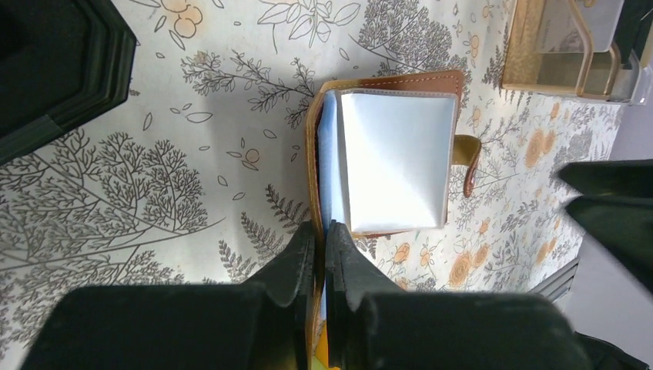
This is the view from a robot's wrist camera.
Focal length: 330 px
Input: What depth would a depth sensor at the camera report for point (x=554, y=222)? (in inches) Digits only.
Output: 20.4
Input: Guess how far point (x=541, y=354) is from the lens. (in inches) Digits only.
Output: 1.1
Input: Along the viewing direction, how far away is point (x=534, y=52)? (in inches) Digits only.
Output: 11.3
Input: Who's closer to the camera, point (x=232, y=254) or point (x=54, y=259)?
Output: point (x=54, y=259)
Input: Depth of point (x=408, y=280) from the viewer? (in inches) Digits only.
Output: 11.5
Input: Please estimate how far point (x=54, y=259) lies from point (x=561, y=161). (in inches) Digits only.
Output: 21.8
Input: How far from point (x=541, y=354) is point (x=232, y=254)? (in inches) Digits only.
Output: 6.4
